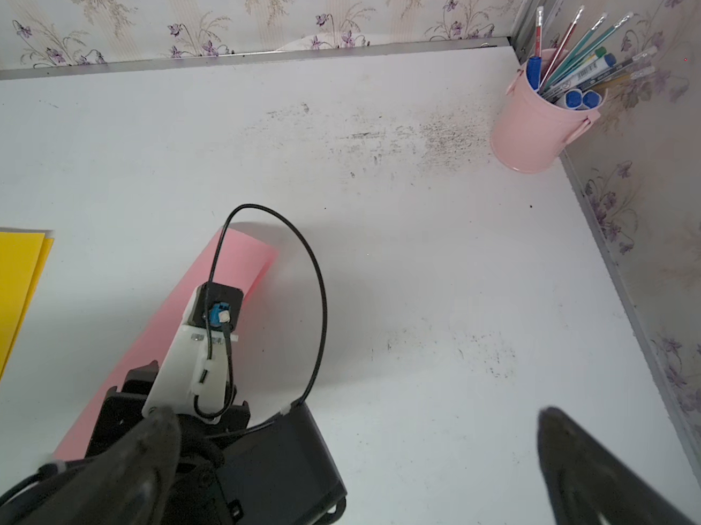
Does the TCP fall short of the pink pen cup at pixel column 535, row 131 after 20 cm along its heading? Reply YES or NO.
YES
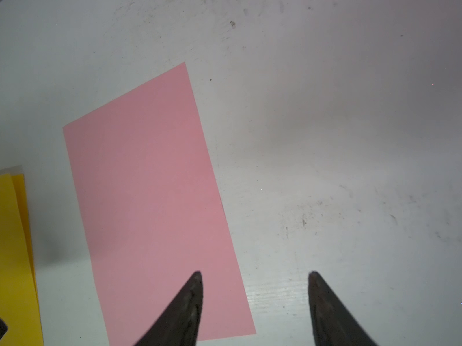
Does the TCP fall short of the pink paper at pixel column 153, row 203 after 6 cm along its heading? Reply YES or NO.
YES
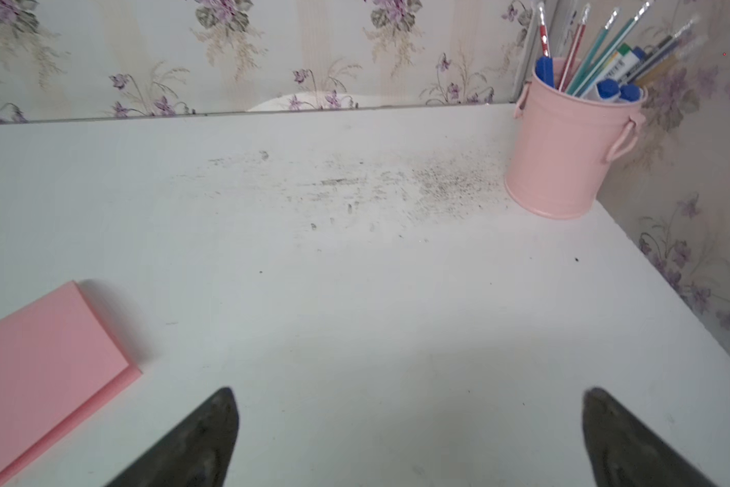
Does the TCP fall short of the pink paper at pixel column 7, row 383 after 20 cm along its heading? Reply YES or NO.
NO
